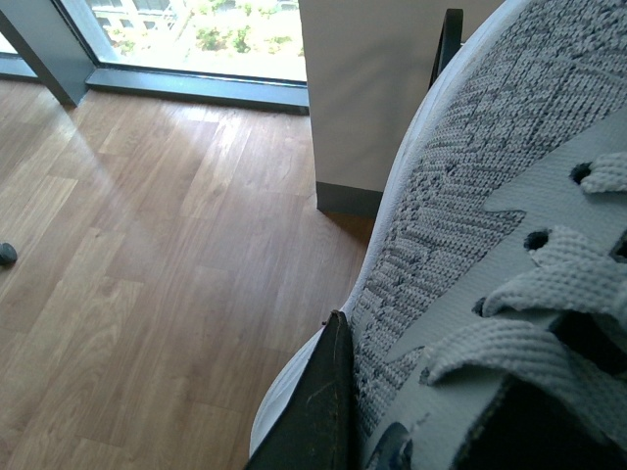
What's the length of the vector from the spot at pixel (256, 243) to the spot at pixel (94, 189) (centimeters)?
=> 49.0
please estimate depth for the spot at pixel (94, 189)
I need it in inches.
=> 40.6
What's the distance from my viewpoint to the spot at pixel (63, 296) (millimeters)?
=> 870
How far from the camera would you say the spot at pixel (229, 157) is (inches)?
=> 41.3
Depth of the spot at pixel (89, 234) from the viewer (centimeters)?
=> 95.3
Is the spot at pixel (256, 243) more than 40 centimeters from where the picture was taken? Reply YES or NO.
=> YES
